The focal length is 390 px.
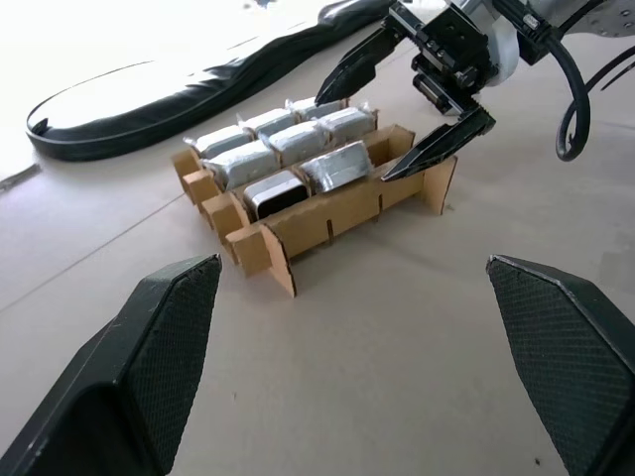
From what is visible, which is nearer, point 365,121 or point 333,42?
point 365,121

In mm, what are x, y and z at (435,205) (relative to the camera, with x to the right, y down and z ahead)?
(89, -28, 295)

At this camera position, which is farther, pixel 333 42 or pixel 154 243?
pixel 333 42

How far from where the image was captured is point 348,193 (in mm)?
264

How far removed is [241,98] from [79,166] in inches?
7.41

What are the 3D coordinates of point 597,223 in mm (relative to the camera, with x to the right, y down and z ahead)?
(192, -13, 265)

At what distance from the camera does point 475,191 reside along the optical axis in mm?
305

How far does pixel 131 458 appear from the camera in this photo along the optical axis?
6.3 cm

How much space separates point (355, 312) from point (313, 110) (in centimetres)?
18.3

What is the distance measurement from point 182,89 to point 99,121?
91 mm

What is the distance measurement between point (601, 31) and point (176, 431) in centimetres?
34.4

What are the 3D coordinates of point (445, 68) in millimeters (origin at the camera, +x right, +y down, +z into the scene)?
(81, -109, 244)

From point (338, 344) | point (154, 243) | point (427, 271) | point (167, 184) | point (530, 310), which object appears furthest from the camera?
point (167, 184)

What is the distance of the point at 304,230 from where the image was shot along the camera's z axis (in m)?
0.257

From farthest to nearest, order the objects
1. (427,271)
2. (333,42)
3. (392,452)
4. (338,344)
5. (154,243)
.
(333,42), (154,243), (427,271), (338,344), (392,452)

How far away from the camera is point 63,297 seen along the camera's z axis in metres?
0.257

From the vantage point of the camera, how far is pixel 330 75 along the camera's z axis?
29.5 cm

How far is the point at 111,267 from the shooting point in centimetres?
27.9

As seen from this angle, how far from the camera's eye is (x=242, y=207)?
0.259 metres

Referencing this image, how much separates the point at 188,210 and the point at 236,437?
19.5 cm

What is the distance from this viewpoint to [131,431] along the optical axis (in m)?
0.061

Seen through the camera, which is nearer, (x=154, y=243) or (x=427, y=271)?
(x=427, y=271)

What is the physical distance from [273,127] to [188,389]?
10.97 inches
